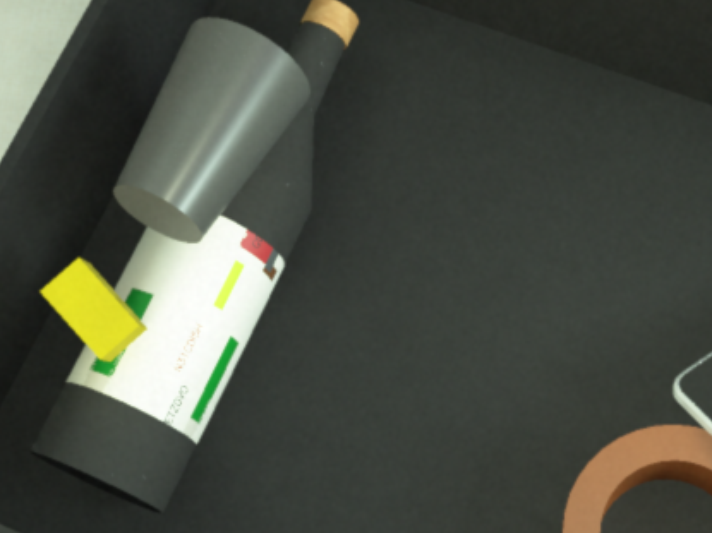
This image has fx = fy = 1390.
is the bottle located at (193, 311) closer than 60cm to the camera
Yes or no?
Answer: No.
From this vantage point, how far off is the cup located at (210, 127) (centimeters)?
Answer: The camera is 68.9cm from the cup located at (210, 127).
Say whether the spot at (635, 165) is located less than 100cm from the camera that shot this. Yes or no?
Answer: Yes.
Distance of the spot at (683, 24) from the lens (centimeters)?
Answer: 74.5cm.
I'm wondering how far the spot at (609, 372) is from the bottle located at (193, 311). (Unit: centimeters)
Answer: Looks like 23.0cm.
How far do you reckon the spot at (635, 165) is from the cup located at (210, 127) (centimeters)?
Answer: I get 25.9cm.
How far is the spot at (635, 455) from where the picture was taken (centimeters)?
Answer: Looks like 69.6cm.
